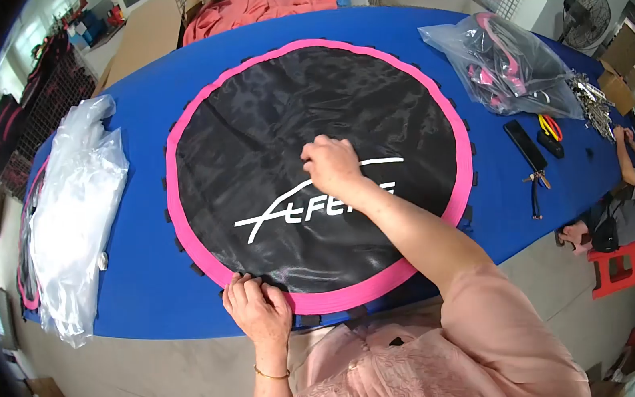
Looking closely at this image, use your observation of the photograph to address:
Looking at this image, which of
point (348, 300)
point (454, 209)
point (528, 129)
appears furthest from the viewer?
point (528, 129)

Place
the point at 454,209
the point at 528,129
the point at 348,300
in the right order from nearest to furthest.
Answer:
the point at 348,300 < the point at 454,209 < the point at 528,129

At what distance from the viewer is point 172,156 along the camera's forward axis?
20.43 inches

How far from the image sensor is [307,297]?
411mm

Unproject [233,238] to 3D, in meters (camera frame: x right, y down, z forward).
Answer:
(-0.166, 0.077, 0.461)

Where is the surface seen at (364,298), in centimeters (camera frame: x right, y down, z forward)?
(7.7, 17.1, 39.3)

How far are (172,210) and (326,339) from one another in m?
0.438

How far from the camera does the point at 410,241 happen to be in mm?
349

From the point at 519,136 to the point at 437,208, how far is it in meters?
0.382

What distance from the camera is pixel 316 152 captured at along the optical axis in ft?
1.422

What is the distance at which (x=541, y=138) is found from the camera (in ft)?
1.624

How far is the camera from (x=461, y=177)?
461 mm

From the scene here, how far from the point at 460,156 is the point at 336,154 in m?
0.291

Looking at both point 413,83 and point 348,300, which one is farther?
point 413,83

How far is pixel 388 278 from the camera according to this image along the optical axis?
0.396 m

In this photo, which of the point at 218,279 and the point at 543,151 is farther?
the point at 543,151

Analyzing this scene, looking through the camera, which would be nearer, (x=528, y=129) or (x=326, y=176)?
(x=326, y=176)

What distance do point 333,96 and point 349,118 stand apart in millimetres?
84

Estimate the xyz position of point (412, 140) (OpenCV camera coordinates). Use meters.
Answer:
(0.210, -0.131, 0.514)

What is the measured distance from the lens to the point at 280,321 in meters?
0.362

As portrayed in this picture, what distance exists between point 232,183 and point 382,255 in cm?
33.9

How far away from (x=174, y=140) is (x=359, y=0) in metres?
1.530

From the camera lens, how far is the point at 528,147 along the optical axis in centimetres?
49.3
